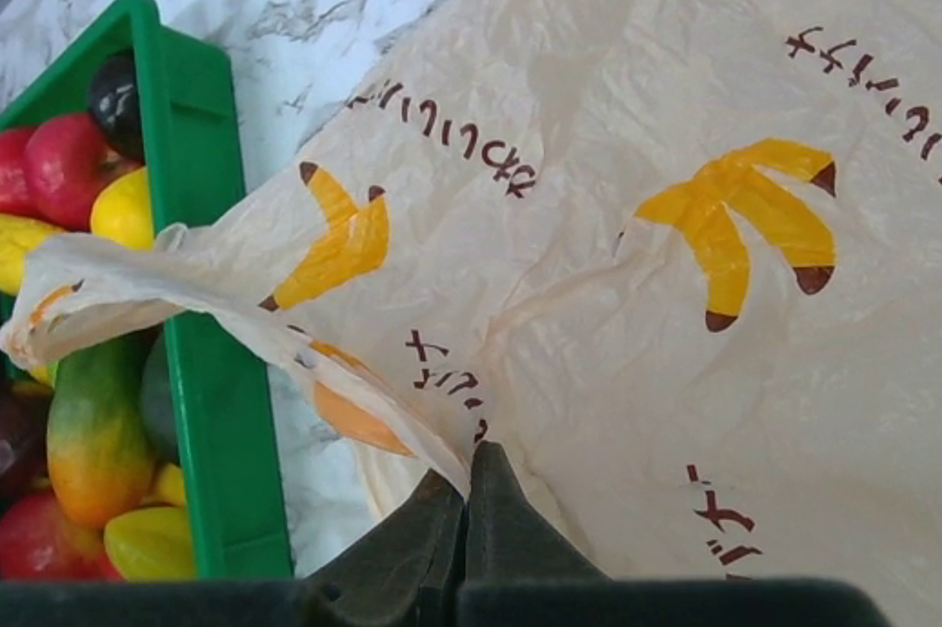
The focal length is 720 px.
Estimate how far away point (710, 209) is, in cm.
23.8
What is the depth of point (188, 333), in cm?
37.6
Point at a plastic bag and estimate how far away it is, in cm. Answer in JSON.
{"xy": [701, 220], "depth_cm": 23.9}
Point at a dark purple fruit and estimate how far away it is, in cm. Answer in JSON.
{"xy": [113, 99], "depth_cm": 40.3}
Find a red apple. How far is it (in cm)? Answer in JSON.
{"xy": [0, 160], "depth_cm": 46.9}
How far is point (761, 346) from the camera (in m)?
0.23
